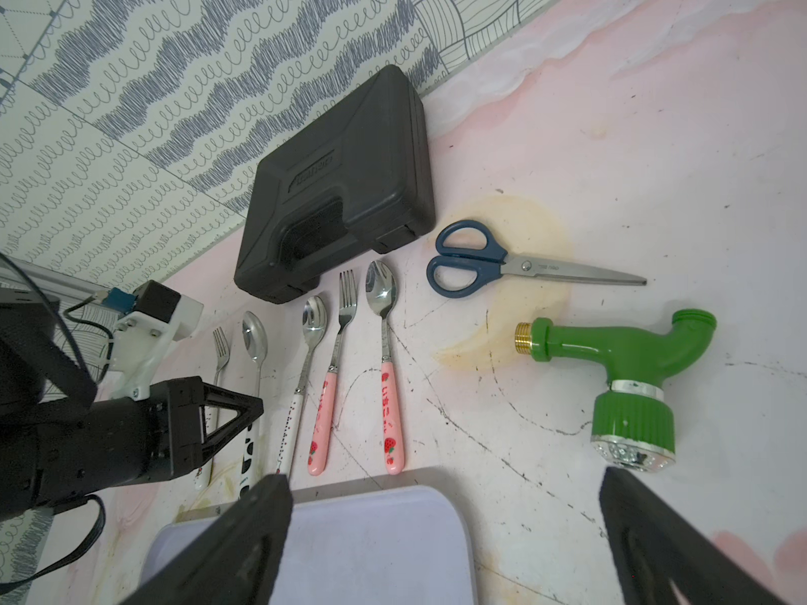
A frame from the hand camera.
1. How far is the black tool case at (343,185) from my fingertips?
11.5 inches
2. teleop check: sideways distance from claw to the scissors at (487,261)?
right 1.4 inches
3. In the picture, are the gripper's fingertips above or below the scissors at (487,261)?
below
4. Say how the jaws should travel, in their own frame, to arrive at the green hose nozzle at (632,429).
right 3.6 inches, down 1.5 inches, forward 2.3 inches
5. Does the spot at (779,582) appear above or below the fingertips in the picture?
below
